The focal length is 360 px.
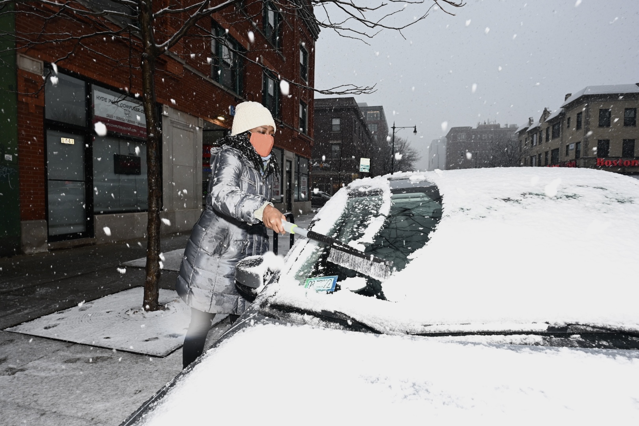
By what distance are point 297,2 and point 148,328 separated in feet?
13.5

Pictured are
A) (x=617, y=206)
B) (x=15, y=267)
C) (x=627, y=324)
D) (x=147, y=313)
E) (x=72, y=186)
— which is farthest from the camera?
(x=72, y=186)

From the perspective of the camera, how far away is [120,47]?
8.91m

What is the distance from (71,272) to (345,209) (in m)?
5.63

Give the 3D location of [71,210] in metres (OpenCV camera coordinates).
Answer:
(-5.62, -0.07, 8.07)

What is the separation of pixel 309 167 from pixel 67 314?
22.3 meters

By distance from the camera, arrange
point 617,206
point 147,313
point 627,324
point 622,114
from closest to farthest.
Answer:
point 627,324
point 617,206
point 147,313
point 622,114

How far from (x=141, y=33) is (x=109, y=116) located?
6.24 m

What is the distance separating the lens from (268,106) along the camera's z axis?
18.1 meters

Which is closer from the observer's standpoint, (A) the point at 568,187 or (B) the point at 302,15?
(A) the point at 568,187

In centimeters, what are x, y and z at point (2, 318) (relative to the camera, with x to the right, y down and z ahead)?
(-336, 112, 378)

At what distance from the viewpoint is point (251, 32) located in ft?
49.4

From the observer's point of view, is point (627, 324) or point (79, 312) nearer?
point (627, 324)

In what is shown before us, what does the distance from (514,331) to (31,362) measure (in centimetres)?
346

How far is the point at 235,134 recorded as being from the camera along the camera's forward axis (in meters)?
2.19

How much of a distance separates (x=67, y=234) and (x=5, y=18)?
169 inches

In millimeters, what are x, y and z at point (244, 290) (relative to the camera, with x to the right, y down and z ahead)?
(-368, 380, 1753)

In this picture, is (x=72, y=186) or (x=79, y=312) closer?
(x=79, y=312)

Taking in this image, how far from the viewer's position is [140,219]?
9703 millimetres

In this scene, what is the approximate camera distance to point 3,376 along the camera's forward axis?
2611 millimetres

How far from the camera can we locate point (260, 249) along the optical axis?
224cm

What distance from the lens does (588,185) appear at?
1976 millimetres

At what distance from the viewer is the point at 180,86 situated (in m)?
10.8
